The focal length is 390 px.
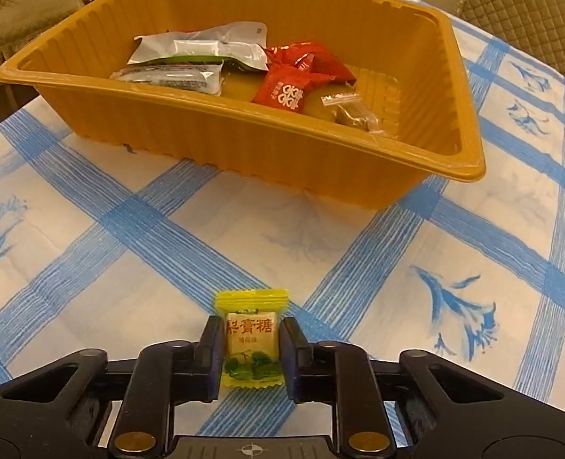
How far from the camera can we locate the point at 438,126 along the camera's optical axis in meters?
0.205

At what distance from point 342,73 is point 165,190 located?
0.163m

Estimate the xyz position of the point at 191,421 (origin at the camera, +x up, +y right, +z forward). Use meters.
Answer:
(-0.078, -0.036, 0.146)

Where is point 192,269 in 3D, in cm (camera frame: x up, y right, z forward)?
(-1.9, -4.4, 19.1)

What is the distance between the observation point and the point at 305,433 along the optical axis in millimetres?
148

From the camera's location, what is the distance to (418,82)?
10.61 inches

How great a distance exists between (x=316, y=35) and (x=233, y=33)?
2.82 inches

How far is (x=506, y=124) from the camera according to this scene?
302 millimetres

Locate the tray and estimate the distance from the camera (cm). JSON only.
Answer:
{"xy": [262, 145], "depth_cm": 19.7}

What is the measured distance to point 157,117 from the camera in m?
0.197

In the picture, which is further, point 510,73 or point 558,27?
point 558,27

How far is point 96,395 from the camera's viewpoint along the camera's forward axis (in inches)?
2.93

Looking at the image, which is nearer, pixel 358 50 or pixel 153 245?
pixel 153 245

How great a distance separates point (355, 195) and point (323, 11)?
0.183 m

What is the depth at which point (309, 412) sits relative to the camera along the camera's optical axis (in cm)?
15.4

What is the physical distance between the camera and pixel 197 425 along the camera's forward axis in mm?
146

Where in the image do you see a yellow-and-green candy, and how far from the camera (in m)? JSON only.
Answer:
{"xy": [253, 336], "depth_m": 0.133}

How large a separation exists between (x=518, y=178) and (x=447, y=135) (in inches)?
4.65

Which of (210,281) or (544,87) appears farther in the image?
(544,87)
